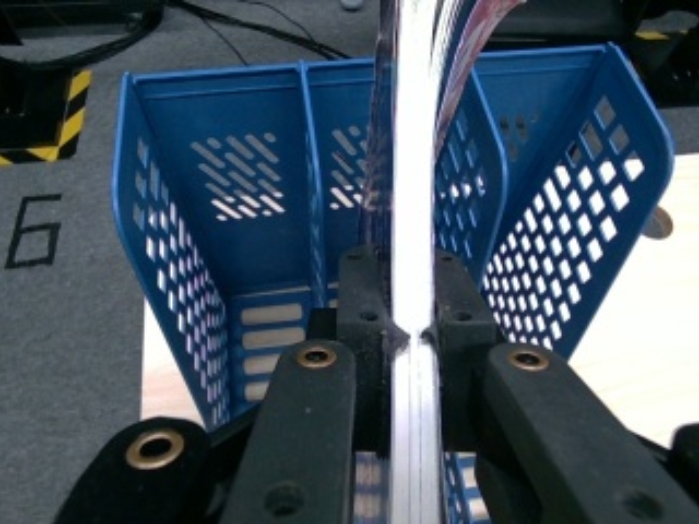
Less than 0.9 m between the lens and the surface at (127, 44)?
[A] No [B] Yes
[A]
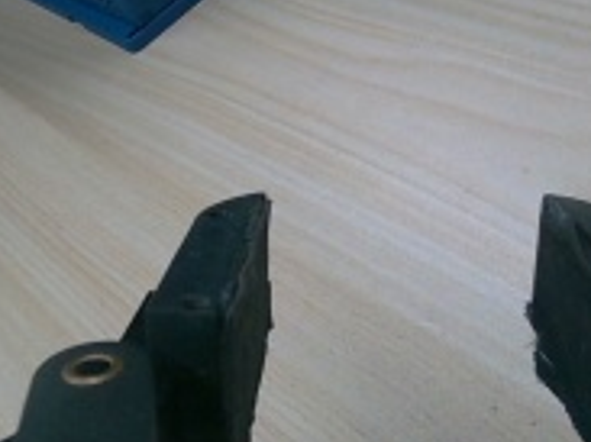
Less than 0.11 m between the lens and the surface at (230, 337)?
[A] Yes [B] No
[A]
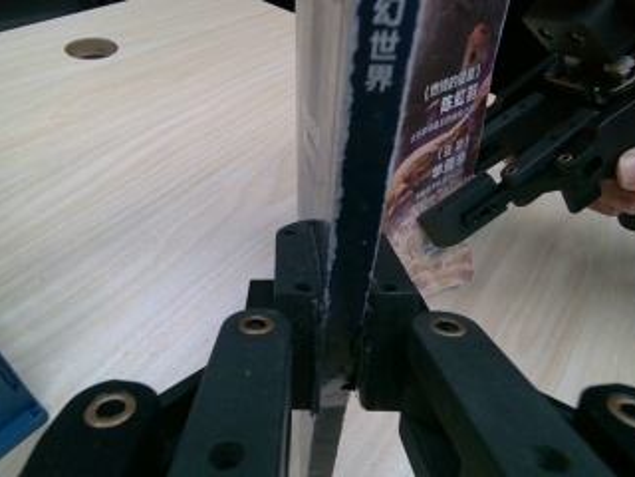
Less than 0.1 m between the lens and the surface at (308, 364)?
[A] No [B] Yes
[B]
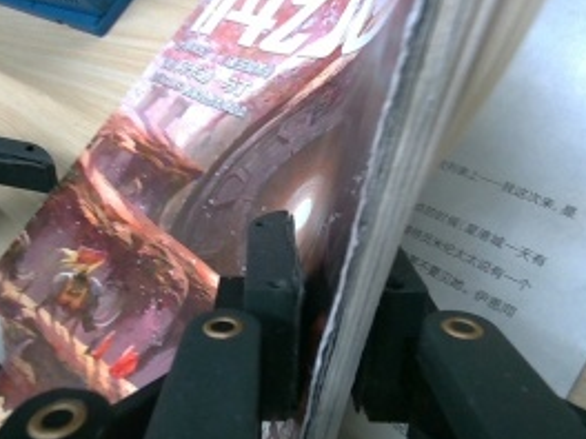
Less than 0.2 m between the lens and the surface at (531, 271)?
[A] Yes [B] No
[A]
